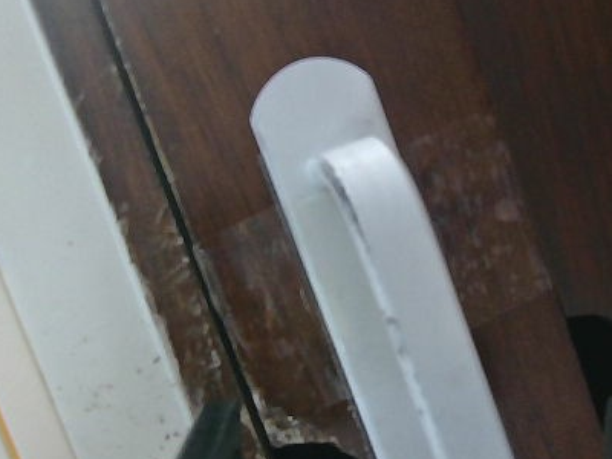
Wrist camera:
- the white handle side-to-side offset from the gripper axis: Left: 14 mm.
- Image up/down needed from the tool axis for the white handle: Up.
